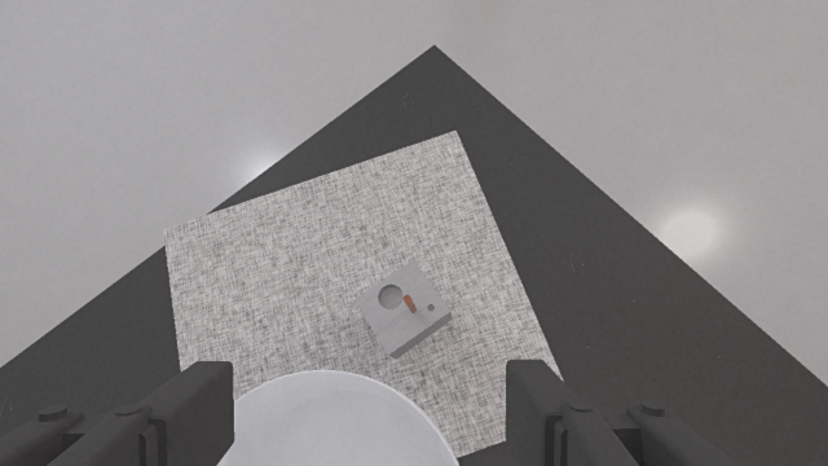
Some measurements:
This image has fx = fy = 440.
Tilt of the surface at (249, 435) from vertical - 16 deg
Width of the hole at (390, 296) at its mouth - 2.5 cm
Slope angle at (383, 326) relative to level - 0 deg
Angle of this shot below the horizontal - 70 deg
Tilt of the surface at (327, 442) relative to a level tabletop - 0 deg
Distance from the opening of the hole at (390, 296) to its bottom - 1.3 cm
